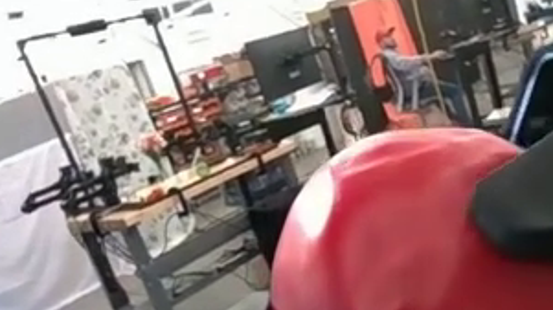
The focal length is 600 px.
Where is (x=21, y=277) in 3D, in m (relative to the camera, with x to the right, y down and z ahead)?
(-1.896, 0.948, 4.825)

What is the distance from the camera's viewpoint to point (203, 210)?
4.096 meters

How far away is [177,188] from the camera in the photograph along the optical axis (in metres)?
3.501

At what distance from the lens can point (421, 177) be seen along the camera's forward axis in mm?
88

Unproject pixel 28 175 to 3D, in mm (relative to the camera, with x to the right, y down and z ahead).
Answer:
(-1816, 173, 4855)

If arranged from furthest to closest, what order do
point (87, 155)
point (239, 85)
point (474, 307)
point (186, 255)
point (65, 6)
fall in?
1. point (65, 6)
2. point (239, 85)
3. point (87, 155)
4. point (186, 255)
5. point (474, 307)

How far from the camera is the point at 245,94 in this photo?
466.9cm

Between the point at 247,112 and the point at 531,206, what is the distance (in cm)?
439.6

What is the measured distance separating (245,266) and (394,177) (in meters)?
4.078

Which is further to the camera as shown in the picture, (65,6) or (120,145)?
(65,6)

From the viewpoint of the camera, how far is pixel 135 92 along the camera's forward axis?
4.167 m

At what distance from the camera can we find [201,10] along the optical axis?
539.5cm

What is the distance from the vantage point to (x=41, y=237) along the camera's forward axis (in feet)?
15.998

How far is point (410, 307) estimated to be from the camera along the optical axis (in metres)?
0.078

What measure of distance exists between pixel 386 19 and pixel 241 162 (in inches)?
82.58

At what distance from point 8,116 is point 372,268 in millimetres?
5158

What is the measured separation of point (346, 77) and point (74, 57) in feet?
6.500

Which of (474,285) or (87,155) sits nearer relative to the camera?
(474,285)

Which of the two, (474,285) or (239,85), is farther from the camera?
(239,85)

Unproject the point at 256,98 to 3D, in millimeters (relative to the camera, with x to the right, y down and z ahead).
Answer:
(-128, -414, 4622)

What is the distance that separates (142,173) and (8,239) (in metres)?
1.535

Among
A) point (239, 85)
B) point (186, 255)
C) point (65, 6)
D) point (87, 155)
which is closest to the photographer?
point (186, 255)

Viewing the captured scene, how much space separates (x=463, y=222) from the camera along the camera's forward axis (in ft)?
0.270
